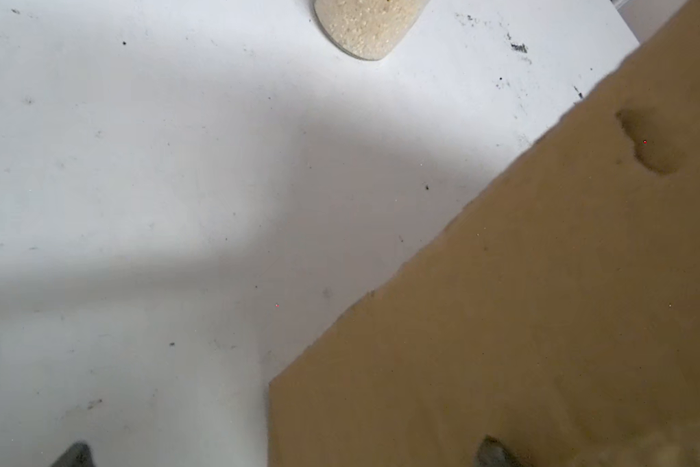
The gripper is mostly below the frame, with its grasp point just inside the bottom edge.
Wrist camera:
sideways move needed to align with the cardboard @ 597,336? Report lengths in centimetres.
right by 5.4
